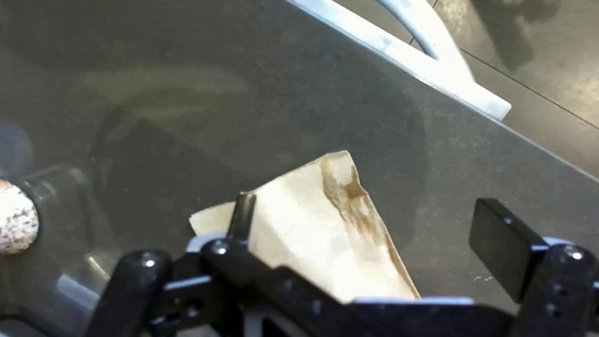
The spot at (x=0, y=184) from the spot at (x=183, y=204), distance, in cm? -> 14.4 centimetres
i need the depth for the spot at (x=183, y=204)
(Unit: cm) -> 29.4 centimetres
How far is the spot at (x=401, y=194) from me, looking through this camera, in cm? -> 26.8 centimetres
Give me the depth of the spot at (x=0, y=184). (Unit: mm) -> 302 millimetres
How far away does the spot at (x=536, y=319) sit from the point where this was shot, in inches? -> 3.2 inches
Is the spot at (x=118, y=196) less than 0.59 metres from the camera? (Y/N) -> Y
